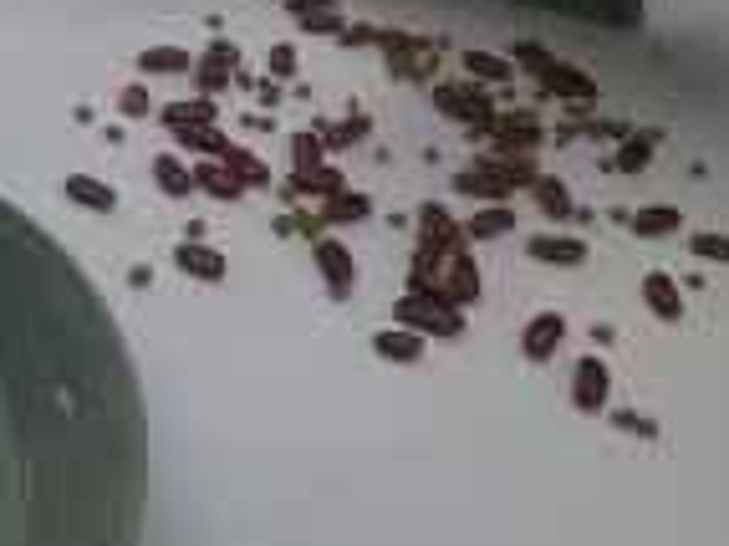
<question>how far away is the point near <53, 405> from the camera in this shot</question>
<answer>8.7 inches or so.</answer>
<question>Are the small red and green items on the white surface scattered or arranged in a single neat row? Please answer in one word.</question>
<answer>Scattered</answer>
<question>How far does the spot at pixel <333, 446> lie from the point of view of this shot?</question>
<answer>About 9.7 inches.</answer>
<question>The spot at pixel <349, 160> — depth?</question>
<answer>It's 12.7 inches away.</answer>
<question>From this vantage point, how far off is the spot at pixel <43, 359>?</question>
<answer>Maybe 8.9 inches.</answer>
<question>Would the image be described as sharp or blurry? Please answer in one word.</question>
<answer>Blurry</answer>
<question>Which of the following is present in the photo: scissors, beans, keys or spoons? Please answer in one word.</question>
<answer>Beans</answer>
